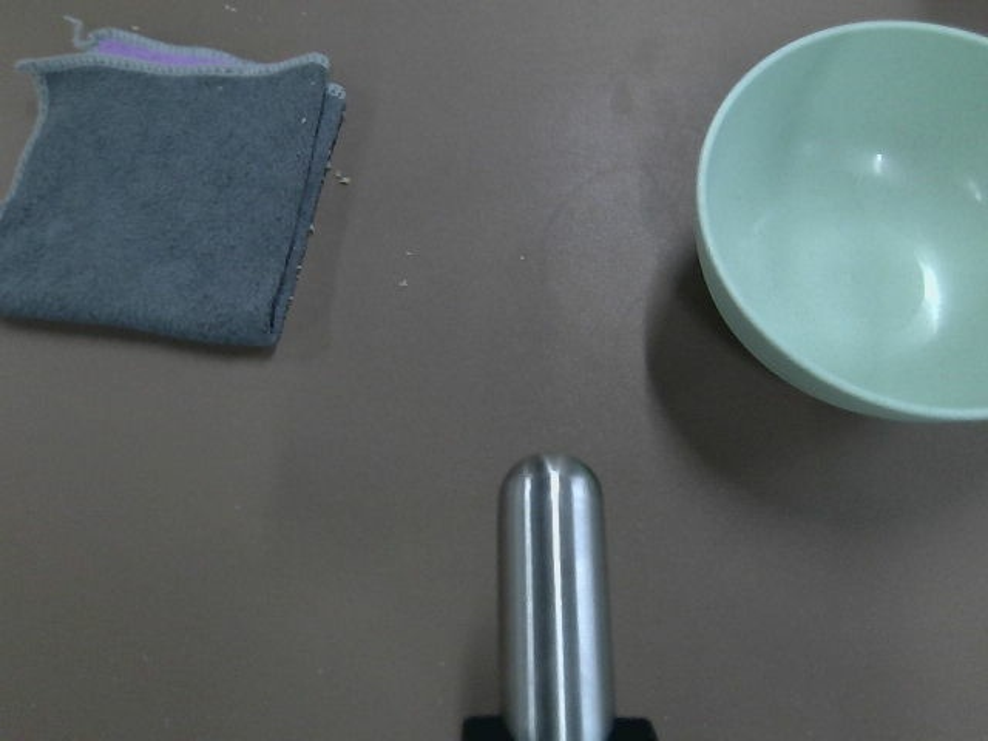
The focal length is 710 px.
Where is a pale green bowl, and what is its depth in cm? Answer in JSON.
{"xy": [842, 181], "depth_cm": 27.5}
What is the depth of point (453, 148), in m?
0.304
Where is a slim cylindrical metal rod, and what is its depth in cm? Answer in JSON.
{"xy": [558, 687], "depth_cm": 11.9}
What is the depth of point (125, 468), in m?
0.270
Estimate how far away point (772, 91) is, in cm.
24.4
